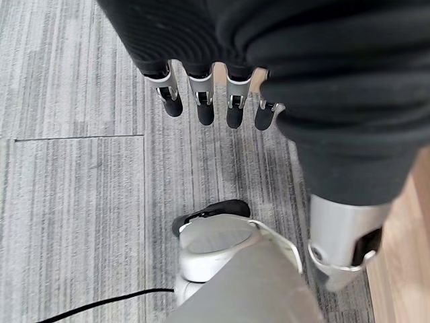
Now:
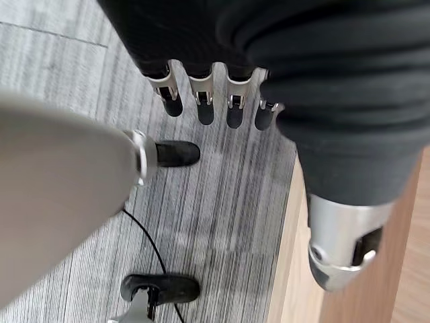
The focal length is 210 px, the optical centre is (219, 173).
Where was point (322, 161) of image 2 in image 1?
on the gripper
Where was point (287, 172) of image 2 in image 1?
hidden
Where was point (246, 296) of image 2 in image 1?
out of view
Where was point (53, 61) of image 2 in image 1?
[99, 160]
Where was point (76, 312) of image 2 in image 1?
out of view
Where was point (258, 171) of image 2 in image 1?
hidden
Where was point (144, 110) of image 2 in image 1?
[186, 181]
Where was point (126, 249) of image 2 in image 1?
out of view
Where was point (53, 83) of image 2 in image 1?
[102, 179]
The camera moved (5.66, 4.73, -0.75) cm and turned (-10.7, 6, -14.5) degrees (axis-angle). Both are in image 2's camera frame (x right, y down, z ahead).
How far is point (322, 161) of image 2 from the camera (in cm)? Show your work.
Match in image 1: it moves with the camera, so can't triangulate
Estimated depth ≈ 6.2 cm
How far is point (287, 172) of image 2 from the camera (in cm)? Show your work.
Match in image 1: hidden, so can't triangulate
Estimated depth ≈ 57.1 cm
